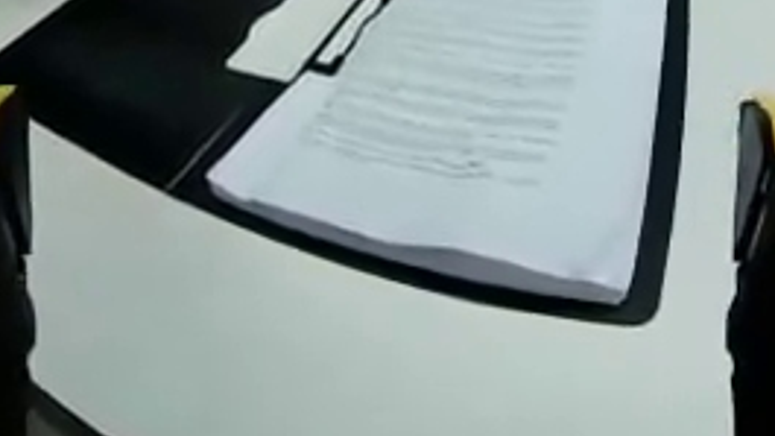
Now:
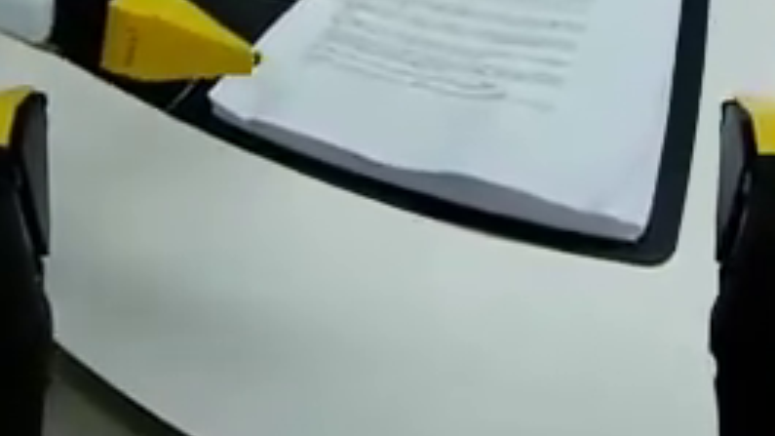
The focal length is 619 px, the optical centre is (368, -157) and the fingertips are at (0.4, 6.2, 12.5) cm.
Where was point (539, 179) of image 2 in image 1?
[526, 250]
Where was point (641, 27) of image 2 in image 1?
[621, 103]
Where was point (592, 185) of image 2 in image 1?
[576, 254]
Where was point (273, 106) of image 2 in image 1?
[269, 187]
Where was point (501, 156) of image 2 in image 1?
[489, 230]
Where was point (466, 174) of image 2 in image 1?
[455, 247]
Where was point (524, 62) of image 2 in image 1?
[510, 141]
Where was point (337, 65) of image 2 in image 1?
[330, 148]
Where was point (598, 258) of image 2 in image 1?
[582, 321]
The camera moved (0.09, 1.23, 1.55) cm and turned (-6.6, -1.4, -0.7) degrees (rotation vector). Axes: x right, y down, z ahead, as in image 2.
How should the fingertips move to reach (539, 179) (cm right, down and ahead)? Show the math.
Same point in image 1: (526, 250)
Lens distortion: too large to triangulate
Depth by eye ≈ 22.0 cm
Right of the camera ≈ 7.0 cm
Down from the camera ≈ 13.8 cm
From the fingertips = (right, down, depth) − fingertips = (7.0, 13.8, 22.0) − (0.4, 6.2, 12.5) = (6.6, 7.6, 9.5) cm
Between the fingers? no
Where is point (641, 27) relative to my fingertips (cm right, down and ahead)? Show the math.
Same point in image 1: (621, 103)
Lens distortion: too large to triangulate
Depth by eye ≈ 28.6 cm
Right of the camera ≈ 14.0 cm
Down from the camera ≈ 9.5 cm
From the fingertips = (right, down, depth) − fingertips = (14.0, 9.5, 28.6) − (0.4, 6.2, 12.5) = (13.6, 3.3, 16.1) cm
Between the fingers? no
